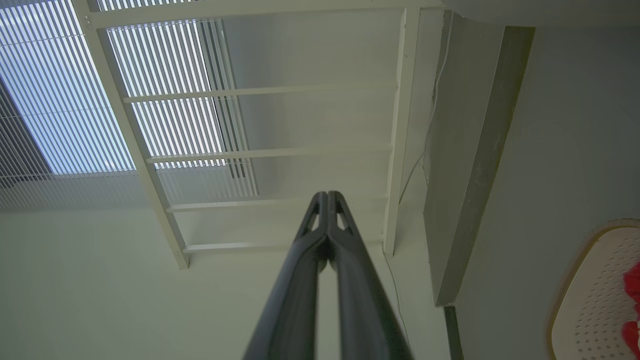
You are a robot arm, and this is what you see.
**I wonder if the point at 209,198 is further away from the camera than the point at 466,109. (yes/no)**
Yes

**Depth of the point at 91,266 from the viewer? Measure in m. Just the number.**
1.005

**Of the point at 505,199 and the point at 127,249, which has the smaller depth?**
point at 505,199

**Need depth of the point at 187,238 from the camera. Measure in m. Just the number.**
1.020

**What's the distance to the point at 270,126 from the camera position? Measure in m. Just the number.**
0.981

